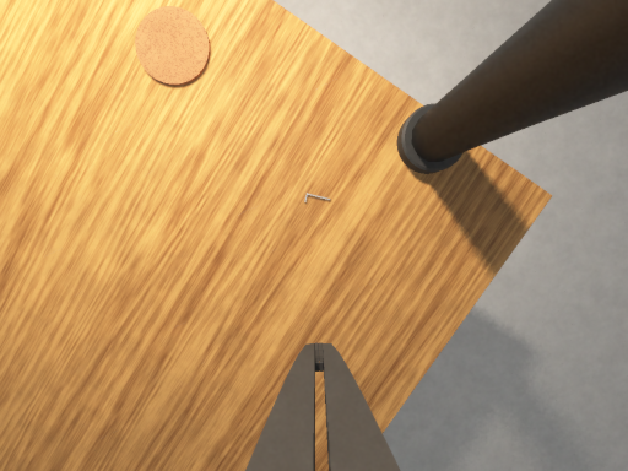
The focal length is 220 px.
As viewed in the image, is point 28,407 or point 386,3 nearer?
point 28,407

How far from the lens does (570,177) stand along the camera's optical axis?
1034 millimetres

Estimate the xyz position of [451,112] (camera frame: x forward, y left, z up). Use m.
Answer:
(0.212, -0.131, 0.117)

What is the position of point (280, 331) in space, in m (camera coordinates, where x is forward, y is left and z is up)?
(0.342, 0.052, -0.147)

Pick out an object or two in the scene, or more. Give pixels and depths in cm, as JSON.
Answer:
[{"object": "coaster", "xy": [172, 45], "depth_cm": 30.3}]

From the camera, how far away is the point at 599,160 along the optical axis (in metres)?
1.029

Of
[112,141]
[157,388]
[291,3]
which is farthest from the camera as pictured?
[291,3]

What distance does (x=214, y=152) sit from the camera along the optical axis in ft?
1.047

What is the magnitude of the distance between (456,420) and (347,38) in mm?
1883

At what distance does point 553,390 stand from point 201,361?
168.1 cm

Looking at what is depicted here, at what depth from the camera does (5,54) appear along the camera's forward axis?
0.306 metres

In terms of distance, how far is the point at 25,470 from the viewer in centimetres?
35.6

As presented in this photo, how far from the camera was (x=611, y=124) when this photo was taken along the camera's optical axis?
1.016 metres

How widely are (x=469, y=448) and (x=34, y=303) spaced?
5.754 ft

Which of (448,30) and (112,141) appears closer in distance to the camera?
(112,141)

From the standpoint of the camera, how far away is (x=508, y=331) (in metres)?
1.092

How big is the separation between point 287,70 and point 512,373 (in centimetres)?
158.5

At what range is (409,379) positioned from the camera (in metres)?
0.351
